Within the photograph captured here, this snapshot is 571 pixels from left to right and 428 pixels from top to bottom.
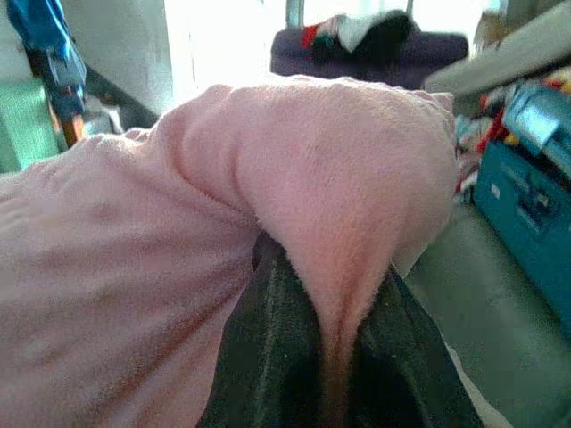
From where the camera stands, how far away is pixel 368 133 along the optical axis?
7.4 centimetres

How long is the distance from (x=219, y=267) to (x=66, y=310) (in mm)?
41

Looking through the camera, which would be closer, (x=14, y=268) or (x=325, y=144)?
(x=325, y=144)

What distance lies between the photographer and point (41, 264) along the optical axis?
0.341 ft

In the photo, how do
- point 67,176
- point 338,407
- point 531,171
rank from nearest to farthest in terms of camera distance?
1. point 338,407
2. point 67,176
3. point 531,171

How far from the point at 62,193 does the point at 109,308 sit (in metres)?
0.051

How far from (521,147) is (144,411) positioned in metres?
0.970

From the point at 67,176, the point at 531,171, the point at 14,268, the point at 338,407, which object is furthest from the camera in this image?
the point at 531,171

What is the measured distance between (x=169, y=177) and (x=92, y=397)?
0.059 meters

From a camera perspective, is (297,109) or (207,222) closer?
(297,109)

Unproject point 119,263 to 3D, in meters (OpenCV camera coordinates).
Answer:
(-0.048, 0.014, 0.103)

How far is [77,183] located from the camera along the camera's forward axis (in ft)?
0.407

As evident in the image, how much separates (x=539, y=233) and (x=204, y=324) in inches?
30.66

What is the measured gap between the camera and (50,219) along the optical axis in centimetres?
11.7

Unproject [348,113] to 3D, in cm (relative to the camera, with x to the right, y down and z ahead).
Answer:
(1.2, -2.1, 7.7)

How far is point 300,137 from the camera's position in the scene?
7.7 centimetres

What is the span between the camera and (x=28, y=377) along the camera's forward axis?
0.089 meters

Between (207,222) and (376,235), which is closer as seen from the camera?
(376,235)

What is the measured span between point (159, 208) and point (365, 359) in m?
0.075

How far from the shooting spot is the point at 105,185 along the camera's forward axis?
118 millimetres

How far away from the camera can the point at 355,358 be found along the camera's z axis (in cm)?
6.1

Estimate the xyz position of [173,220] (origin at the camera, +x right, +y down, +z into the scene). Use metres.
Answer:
(-0.034, 0.002, 0.106)

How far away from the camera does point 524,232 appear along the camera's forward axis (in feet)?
2.469
